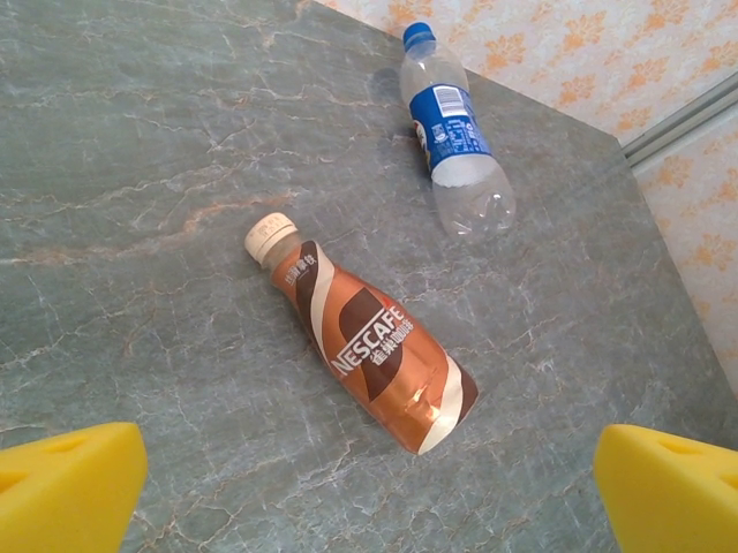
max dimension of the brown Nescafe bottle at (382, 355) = 0.161 m
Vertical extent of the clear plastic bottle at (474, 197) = 0.060 m
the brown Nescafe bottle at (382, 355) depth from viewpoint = 0.246 m
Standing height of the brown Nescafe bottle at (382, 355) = 0.063 m
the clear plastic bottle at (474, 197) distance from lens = 0.362 m
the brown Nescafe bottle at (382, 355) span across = 0.051 m
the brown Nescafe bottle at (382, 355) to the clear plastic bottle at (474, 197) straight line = 0.176 m
